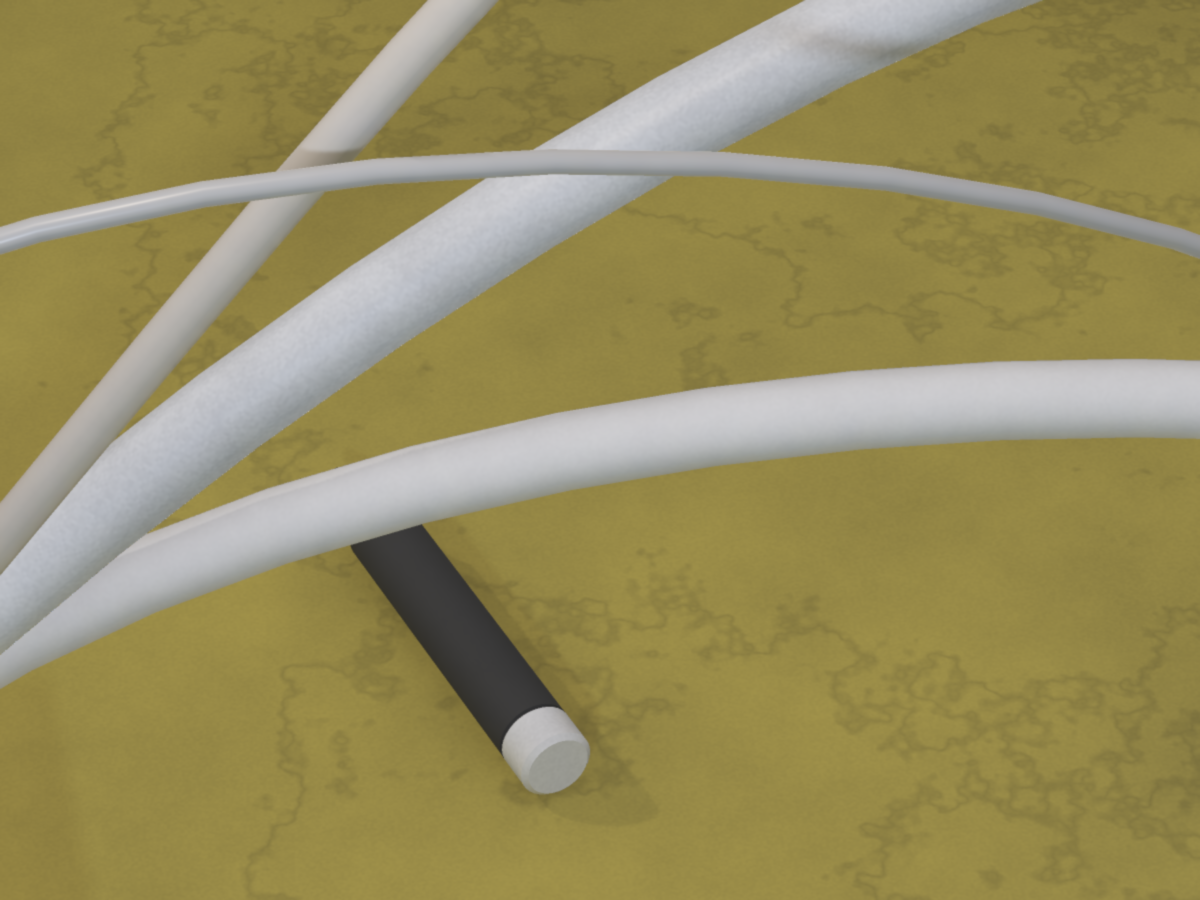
**Question:** what is distance between the surface at (1037, 445) and the marker at (477, 659)
Measure in cm.
**Answer:** 13.9 centimetres

**Question:** Tell me whether the marker at (477, 659) is closer to the camera than the surface at (29, 609).
**Answer:** no

**Question:** Find the depth of the surface at (656, 390). Measure in cm.
**Answer:** 78.1 centimetres

**Question:** How far away from the viewer does the surface at (1176, 737) sit? Measure in cm.
**Answer:** 69.6 centimetres

**Question:** Distance, the surface at (1176, 737) to the surface at (112, 894)? Measure in cm.
**Answer:** 19.8 centimetres

**Question:** the depth at the surface at (1037, 445)? Measure in cm.
**Answer:** 76.6 centimetres

**Question:** How far into the scene is the surface at (240, 309), counting from the camera? Measure in cm.
**Answer:** 80.4 centimetres

